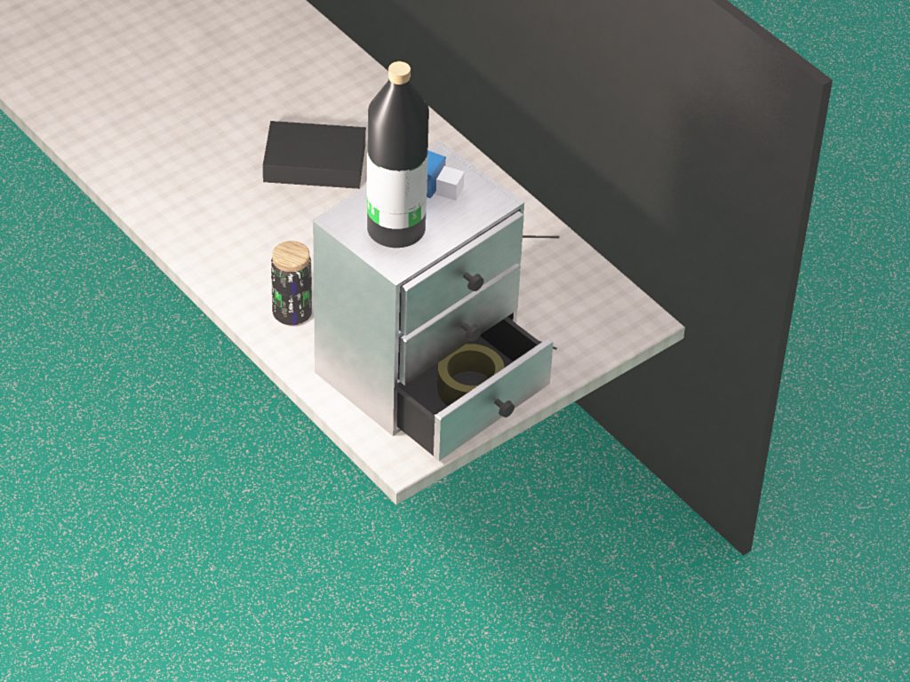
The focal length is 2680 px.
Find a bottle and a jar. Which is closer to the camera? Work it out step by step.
Bottle: at (397, 162), depth ≈ 386.1 cm
Jar: at (291, 282), depth ≈ 425.2 cm
Comparison: 386.1 < 425.2
Closer: bottle
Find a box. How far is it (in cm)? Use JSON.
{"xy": [314, 154], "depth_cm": 455.4}
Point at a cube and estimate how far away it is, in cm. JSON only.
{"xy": [450, 183], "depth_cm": 403.9}
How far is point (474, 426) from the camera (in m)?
4.146
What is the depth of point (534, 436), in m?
5.182
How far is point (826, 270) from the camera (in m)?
5.524
